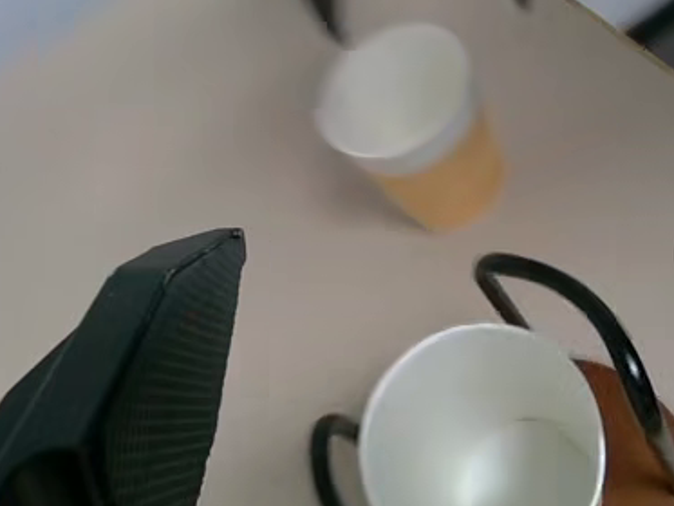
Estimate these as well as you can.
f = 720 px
The white-rimmed paper cup at 398,109, length end to end?
(a) 17.6 centimetres
(b) 9.7 centimetres
-> (b) 9.7 centimetres
Estimate the white-rimmed paper cup at 398,109's real width, not how big it looks in the image.
(a) 6.3 centimetres
(b) 11.9 centimetres
(c) 22.6 centimetres
-> (a) 6.3 centimetres
How far back from the lens is the white-rimmed paper cup at 398,109?
(a) 14.3 centimetres
(b) 30.8 centimetres
(c) 141.8 centimetres
(d) 66.1 centimetres
-> (b) 30.8 centimetres
